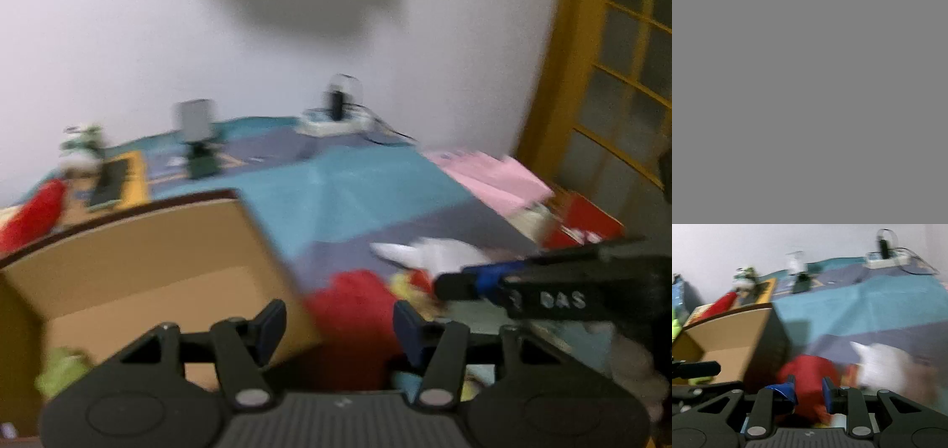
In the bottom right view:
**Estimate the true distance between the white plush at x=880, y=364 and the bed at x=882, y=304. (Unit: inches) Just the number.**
9.7

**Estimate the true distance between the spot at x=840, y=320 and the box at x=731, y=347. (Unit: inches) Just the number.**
11.5

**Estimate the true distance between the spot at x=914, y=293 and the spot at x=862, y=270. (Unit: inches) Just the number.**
8.7

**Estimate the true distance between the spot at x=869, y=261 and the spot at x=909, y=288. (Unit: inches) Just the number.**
7.5

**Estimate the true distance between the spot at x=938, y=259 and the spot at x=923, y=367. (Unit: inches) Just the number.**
25.8

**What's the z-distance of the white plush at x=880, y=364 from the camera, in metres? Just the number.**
0.208

